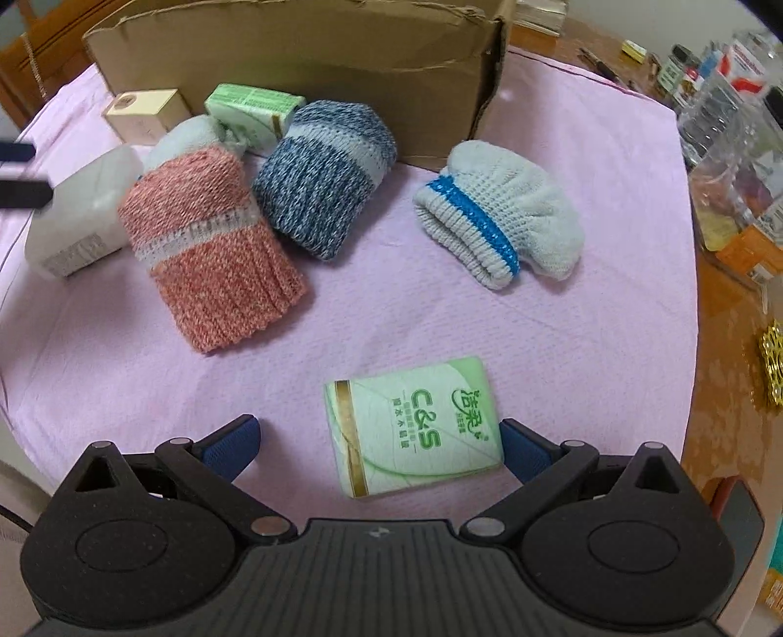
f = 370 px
1. Is the green-and-white tissue pack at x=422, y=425 more than 9 centimeters wide? Answer yes or no.
No
2. Which way must the green-and-white tissue pack move to reach the cardboard box at x=140, y=115, left or right?
Left
3. in the photo, does the cardboard box at x=140, y=115 have to go down or up to get to the green-and-white tissue pack?
Down
